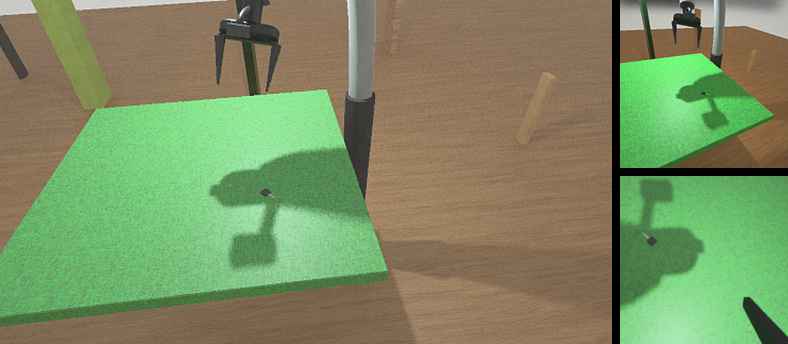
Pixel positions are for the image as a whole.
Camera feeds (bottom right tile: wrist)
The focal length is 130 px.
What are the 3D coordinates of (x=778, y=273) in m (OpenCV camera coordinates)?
(0.189, 0.033, 0.358)

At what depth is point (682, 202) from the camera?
34.3 cm

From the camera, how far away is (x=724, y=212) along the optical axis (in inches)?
14.55

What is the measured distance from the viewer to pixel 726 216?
14.49 inches

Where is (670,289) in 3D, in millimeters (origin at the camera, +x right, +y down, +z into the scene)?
(-74, 63, 273)

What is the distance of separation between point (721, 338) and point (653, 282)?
0.182m

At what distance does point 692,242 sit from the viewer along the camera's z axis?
1.041 feet

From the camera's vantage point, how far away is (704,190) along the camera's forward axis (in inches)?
14.74

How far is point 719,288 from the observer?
30.4 centimetres

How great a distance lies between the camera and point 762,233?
383 mm

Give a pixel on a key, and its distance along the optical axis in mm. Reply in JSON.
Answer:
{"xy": [650, 239], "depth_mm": 288}

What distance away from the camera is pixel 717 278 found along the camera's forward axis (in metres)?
0.309

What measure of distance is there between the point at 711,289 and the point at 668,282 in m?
0.097
